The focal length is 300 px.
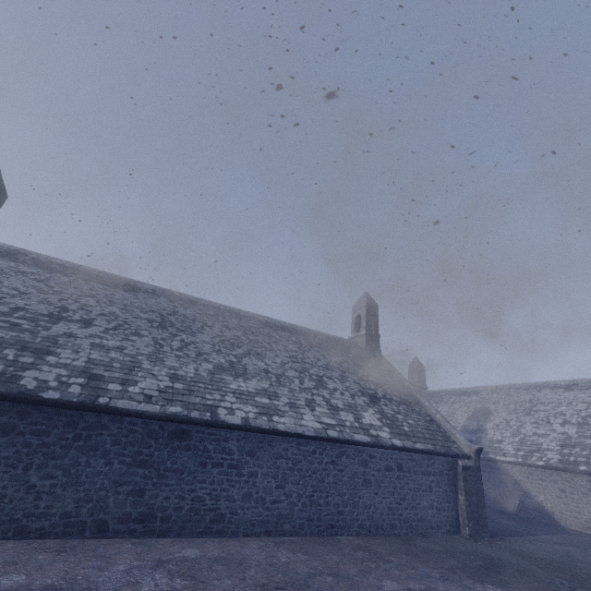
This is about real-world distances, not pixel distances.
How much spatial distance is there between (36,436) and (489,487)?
25.0 metres

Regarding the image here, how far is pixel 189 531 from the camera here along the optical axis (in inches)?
312

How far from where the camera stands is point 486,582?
752 centimetres

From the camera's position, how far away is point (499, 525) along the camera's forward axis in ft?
46.8

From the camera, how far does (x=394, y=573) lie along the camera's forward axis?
731 cm

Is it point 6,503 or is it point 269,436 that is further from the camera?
point 269,436

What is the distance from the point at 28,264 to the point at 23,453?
9777 millimetres

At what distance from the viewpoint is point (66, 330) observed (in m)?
9.97

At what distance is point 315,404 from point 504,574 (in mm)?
7030

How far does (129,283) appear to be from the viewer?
15.2 m

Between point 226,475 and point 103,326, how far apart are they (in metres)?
6.94

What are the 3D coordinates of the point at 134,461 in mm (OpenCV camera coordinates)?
(-4301, 4424, 7887)

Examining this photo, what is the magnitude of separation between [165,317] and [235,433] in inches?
266

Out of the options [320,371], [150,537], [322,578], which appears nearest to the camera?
[322,578]

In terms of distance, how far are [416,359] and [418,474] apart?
87.7ft

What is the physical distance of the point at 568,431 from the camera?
1870 centimetres

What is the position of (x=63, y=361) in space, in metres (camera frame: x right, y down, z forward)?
(-6.80, 1.93, 8.66)

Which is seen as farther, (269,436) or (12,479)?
(269,436)

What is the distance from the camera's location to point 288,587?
5.99m

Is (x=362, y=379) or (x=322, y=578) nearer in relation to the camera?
(x=322, y=578)

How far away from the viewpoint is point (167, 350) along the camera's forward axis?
11.1 meters

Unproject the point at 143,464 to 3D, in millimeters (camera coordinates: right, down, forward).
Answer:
(-4090, 4538, 7957)

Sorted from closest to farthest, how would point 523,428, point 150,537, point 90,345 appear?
point 150,537 → point 90,345 → point 523,428
